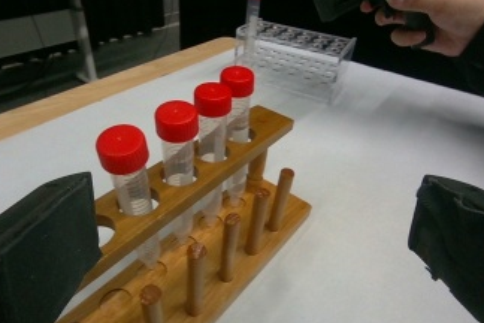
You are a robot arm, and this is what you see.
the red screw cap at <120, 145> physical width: 0.8 inches
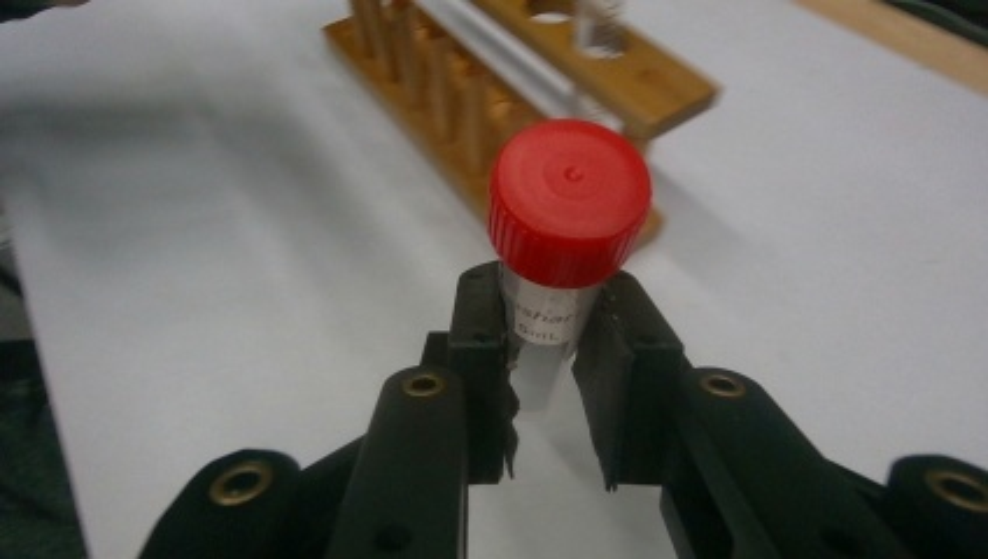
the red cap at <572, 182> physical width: 0.7 inches
